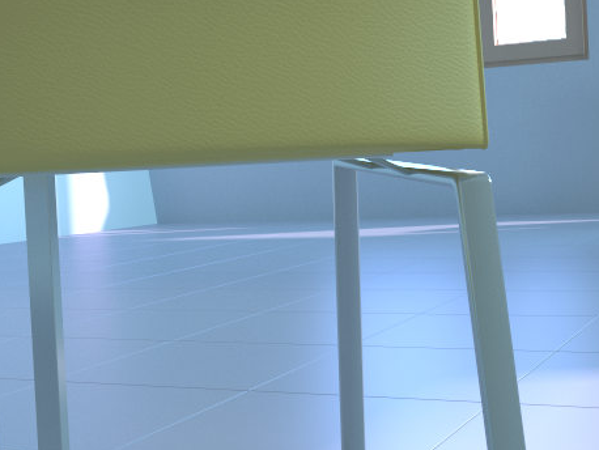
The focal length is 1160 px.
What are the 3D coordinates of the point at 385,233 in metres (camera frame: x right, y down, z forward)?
(0.35, 0.03, 4.77)

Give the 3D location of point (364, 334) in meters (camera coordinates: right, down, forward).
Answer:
(0.12, 0.20, 2.14)

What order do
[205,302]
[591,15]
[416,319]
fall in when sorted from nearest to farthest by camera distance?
[416,319], [205,302], [591,15]

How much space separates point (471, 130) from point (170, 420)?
0.85 meters

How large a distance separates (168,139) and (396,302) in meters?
1.90

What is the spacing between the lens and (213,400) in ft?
5.29

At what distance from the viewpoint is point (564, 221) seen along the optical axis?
4958 mm

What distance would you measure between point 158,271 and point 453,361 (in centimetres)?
188

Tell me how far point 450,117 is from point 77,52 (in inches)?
9.6

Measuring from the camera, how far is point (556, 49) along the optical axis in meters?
5.54

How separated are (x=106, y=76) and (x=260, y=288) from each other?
229 cm

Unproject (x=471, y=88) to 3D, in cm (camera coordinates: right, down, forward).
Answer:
(11, -9, 76)

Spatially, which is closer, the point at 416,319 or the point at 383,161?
the point at 383,161

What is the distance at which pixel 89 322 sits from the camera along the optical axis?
248 cm

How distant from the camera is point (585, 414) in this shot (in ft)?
4.72

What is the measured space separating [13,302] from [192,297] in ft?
1.53

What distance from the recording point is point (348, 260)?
1.15 m

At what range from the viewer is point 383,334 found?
84.0 inches

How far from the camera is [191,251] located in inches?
169

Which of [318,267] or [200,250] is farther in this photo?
[200,250]

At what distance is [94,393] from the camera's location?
170cm

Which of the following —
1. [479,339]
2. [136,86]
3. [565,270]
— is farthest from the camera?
[565,270]

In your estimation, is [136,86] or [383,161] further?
[383,161]
